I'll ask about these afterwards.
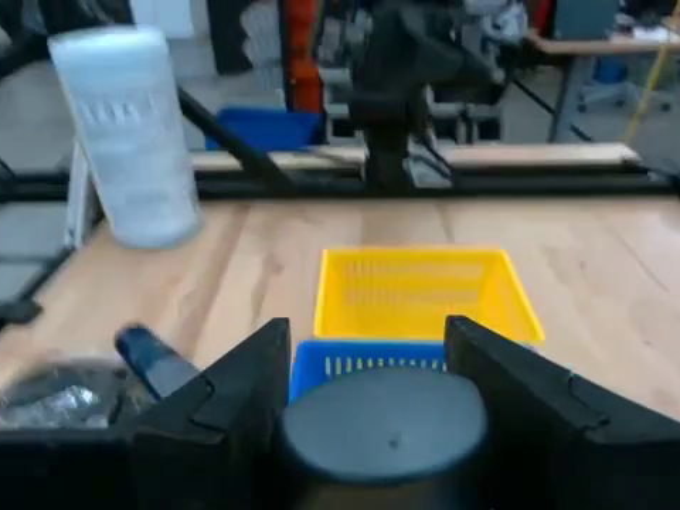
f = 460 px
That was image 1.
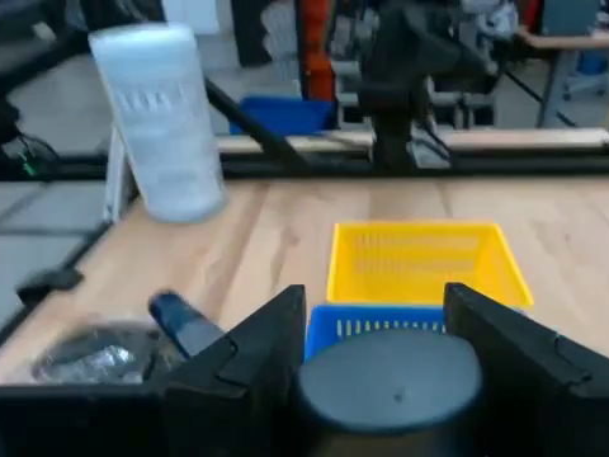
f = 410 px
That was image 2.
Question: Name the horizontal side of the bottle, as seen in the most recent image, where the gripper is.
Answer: right

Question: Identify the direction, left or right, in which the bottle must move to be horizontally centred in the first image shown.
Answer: right

